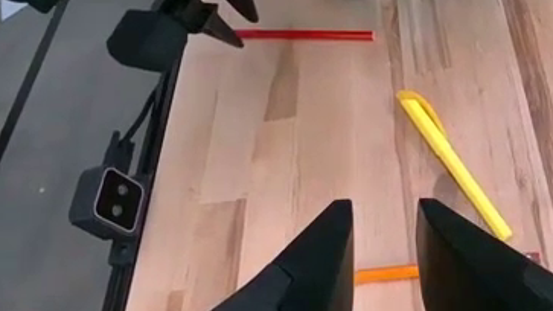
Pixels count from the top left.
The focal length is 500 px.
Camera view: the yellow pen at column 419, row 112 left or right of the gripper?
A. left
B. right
B. right
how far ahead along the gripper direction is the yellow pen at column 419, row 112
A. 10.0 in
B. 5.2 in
A. 10.0 in
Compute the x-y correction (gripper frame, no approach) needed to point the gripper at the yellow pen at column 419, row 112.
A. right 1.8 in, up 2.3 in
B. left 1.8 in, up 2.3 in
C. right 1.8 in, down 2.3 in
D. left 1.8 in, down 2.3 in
C. right 1.8 in, down 2.3 in
